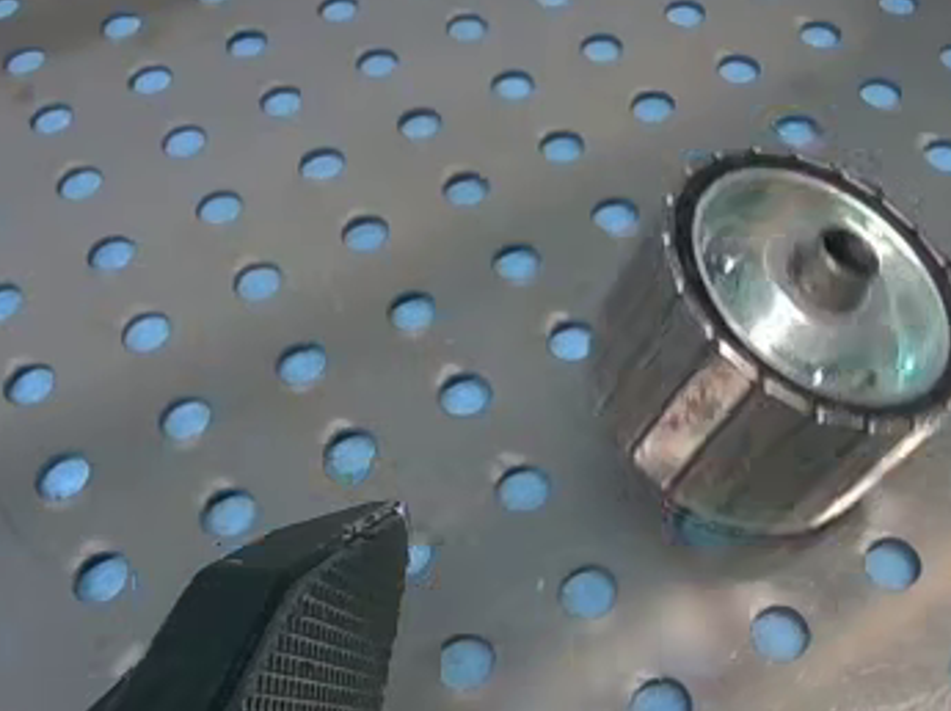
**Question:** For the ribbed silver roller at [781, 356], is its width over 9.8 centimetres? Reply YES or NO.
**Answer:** NO

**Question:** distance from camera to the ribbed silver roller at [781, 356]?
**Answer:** Its depth is about 10.5 centimetres.

